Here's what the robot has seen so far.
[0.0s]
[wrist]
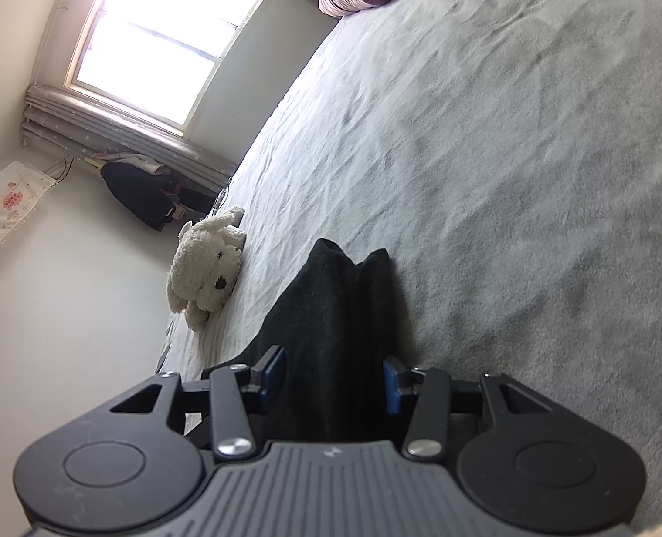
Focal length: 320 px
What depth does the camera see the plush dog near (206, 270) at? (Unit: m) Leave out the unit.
0.490
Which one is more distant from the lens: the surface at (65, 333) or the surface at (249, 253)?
surface at (65, 333)
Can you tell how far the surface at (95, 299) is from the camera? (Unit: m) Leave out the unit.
1.733
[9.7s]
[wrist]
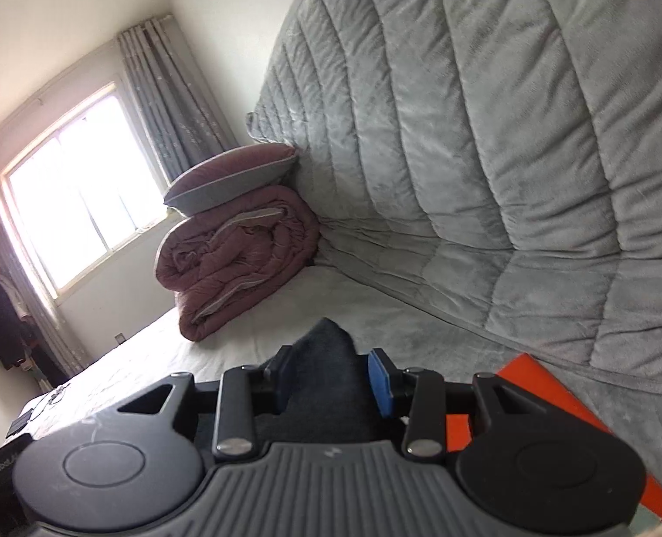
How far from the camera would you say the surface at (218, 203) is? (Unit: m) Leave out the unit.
0.880
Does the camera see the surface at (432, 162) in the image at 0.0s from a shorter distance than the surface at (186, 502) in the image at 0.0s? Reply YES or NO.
NO
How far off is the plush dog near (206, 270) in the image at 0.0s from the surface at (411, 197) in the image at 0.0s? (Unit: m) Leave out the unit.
0.388
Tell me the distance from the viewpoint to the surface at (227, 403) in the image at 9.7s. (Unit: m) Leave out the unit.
0.073
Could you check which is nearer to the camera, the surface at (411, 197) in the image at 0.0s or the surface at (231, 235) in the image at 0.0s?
surface at (411, 197) in the image at 0.0s
